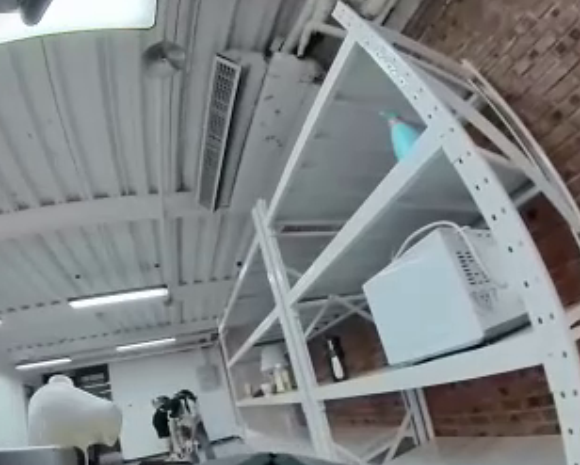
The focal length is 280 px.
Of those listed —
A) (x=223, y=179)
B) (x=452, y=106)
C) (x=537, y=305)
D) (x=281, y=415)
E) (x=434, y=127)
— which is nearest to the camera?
(x=537, y=305)

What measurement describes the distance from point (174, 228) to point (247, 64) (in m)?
1.854

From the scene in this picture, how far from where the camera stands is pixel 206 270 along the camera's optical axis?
3.782 m

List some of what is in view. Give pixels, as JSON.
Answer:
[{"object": "soap dish", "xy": [74, 405]}]

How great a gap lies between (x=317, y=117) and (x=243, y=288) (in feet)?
4.611

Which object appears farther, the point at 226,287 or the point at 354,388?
the point at 226,287

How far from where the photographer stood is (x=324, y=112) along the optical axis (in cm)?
90.9

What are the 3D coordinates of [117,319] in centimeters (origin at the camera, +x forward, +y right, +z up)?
(421.8, -296.8, -134.2)

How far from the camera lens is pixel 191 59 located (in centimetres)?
157.9

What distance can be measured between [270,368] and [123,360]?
469.9 centimetres

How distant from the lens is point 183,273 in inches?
145.56

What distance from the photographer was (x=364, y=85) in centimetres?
89.2

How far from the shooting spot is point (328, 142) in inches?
42.15

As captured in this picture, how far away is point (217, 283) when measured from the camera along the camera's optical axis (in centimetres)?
414.3

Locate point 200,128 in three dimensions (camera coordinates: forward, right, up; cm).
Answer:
(200.9, -61.9, 75.4)

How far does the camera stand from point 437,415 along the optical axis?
3.622 feet

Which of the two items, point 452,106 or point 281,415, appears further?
point 281,415

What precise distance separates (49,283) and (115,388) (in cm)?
309.5
